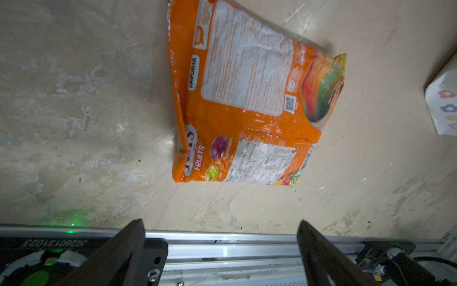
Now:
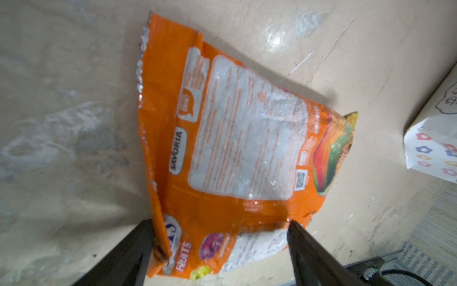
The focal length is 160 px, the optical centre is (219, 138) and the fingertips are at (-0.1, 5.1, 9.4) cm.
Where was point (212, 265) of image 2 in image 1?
[220, 166]
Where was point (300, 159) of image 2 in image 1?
[289, 85]
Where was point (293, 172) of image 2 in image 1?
[282, 94]
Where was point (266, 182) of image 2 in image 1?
[258, 97]
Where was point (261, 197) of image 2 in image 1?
[255, 109]
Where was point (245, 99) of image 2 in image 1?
[239, 30]
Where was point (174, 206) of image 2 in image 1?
[192, 115]
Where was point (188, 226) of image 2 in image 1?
[202, 131]
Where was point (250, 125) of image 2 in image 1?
[244, 50]
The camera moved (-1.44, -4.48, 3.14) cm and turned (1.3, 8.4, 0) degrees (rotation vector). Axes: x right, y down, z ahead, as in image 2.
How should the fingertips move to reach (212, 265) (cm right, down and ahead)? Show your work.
Same point in image 1: (220, 166)
Lens distortion: small
Corrected for the turn = (220, 166) rotated by (-1.3, -8.4, 0) degrees = (196, 170)
Disparity in y = 170 - 265 = -95 px
Pixels from centre = 170 - 138 = 32 px
Depth = (focal length * move down - pixels from centre * move ahead) / disparity = (160 * (-4.48) - 32 * 3.14) / (-95) = (-716.8 - 100.48) / (-95) = -817.28 / (-95) = 8.6 cm
Right of the camera ~ -0.4 cm
Down from the camera ~ 6.4 cm
From the fingertips = (right, down, depth) - fingertips = (-0.4, 6.4, 8.6) - (-0.1, 5.1, 9.4) = (-0.3, 1.3, -0.8) cm
Is that point where the fingertips would close? yes
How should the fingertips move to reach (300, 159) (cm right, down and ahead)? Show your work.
Same point in image 1: (289, 85)
Lens distortion: small, but non-square pixels can throw off triangulation
Depth by eye ~ 9.6 cm
Right of the camera = (x - centre x) * depth / focal length = (300 - 219) * 9.6 / 160 = 4.9 cm
Down from the camera = (y - centre y) * depth / focal length = (159 - 138) * 9.6 / 160 = 1.3 cm
From the fingertips = (right, down, depth) - fingertips = (4.9, 1.3, 9.6) - (-0.1, 5.1, 9.4) = (5.0, -3.8, 0.2) cm
Is that point where the fingertips would close? no
